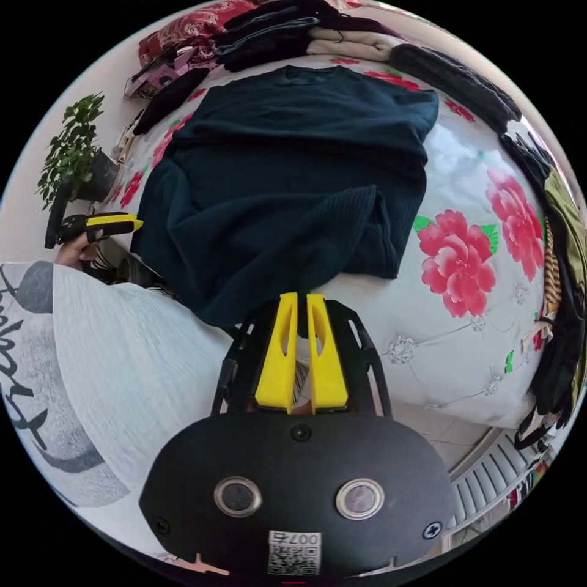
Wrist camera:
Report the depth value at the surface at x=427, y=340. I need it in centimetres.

16cm

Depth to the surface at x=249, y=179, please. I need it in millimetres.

214mm

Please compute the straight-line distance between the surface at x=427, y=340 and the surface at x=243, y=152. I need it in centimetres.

38cm

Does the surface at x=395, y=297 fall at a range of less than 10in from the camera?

yes

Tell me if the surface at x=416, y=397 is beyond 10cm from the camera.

yes

